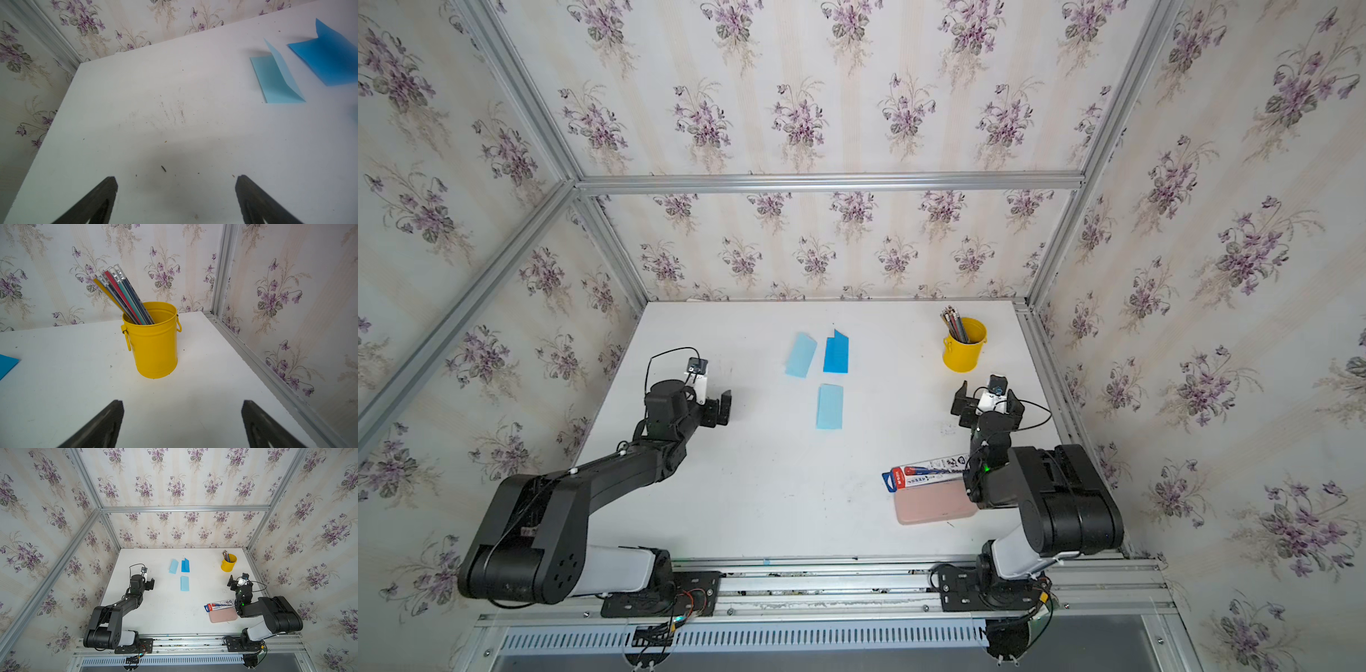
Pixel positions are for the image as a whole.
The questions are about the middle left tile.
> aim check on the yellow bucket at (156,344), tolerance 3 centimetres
no
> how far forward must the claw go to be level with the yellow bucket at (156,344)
14.0 centimetres
